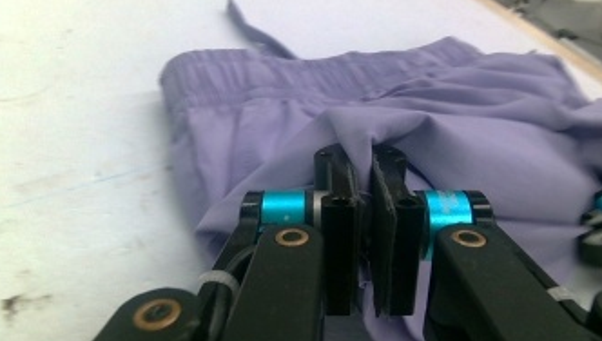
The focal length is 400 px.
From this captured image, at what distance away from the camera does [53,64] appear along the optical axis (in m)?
0.210

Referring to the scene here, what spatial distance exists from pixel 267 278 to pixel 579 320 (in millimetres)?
49

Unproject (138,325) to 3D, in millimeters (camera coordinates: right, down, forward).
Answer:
(-23, 22, 56)

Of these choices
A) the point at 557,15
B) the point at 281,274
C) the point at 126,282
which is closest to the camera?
the point at 281,274

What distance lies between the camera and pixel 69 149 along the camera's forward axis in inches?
6.90

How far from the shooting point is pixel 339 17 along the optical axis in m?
0.334

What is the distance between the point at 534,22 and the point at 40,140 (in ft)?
9.394

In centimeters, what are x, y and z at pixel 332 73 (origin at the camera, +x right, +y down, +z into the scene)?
(2.0, -5.9, 24.0)

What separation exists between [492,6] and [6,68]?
491 mm

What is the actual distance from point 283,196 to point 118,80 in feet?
0.534

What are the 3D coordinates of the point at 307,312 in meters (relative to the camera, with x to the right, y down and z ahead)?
(0.001, 0.020, 0.056)

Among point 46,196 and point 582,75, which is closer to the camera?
point 46,196

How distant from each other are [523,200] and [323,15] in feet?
0.755

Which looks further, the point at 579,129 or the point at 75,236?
the point at 579,129

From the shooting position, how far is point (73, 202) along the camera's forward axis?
0.520 feet

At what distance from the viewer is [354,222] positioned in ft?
0.273

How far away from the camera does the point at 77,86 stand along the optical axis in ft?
0.667

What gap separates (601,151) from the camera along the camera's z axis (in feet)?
0.679

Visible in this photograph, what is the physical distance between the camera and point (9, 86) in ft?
0.632

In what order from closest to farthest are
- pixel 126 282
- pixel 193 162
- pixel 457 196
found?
pixel 457 196
pixel 126 282
pixel 193 162

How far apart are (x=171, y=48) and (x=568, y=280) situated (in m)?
0.256

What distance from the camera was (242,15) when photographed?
280 millimetres

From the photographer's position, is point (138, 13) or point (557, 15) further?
point (557, 15)
